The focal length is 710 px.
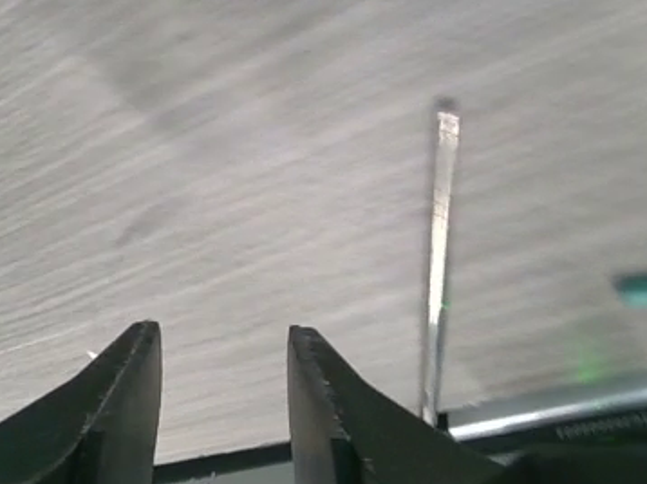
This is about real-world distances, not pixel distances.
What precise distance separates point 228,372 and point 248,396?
20 millimetres

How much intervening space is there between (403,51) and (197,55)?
1.77 inches

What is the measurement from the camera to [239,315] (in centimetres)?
23.6

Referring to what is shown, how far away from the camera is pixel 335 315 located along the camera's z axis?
0.776ft

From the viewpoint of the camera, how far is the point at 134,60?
0.510 ft

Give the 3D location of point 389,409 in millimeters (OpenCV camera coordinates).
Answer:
(9, 23, 98)

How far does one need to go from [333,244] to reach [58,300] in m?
0.096

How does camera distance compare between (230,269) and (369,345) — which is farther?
(369,345)

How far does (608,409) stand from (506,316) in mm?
85

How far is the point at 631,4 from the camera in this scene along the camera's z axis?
0.492 feet

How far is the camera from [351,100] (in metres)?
0.167

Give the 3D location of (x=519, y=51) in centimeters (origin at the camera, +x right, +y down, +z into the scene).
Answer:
(4.1, -4.1, 15.8)

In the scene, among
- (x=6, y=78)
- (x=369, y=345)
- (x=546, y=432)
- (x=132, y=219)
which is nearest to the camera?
(x=6, y=78)

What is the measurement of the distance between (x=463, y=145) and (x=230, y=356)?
12.2cm

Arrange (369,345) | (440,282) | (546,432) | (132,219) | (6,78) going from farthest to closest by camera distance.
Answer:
(546,432)
(369,345)
(440,282)
(132,219)
(6,78)

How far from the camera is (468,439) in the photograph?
12.28 inches

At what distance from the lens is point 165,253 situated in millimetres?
209

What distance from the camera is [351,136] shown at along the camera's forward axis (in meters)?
0.175

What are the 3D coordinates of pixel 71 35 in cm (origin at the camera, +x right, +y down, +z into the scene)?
(-5.5, -4.5, 15.0)

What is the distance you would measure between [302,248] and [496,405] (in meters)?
0.126

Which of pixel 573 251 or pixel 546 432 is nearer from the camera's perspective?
pixel 573 251

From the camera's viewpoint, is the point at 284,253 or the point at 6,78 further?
the point at 284,253

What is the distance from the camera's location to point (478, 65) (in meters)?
0.160
